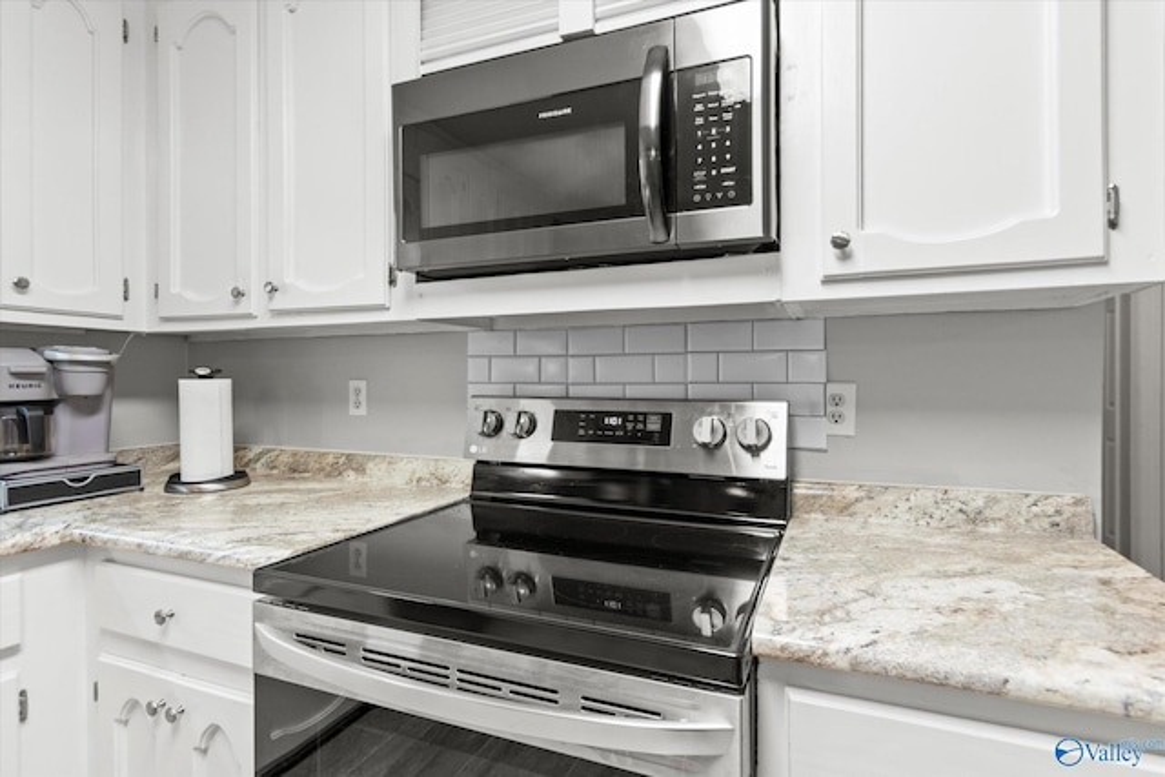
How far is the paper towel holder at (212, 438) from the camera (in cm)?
171.1
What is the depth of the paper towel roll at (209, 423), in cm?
171.2
